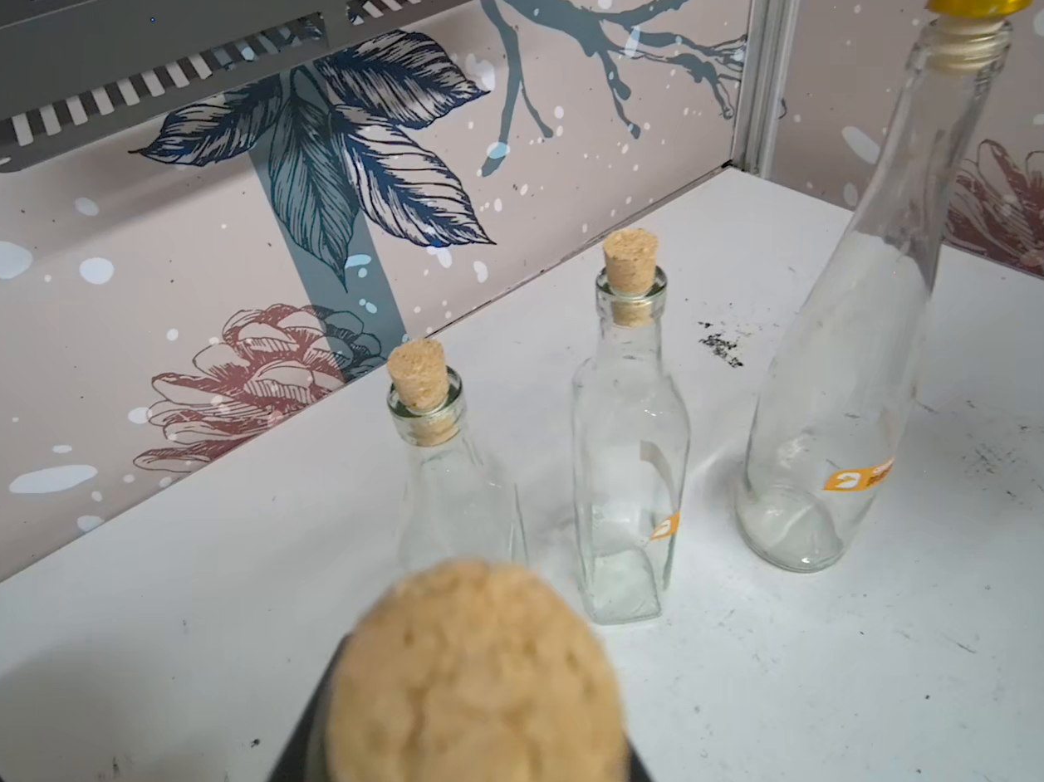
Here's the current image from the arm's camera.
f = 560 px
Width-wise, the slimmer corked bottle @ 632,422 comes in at 5.6 cm.
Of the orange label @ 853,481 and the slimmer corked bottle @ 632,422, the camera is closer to the slimmer corked bottle.
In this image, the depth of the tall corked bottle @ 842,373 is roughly 29.2 cm.
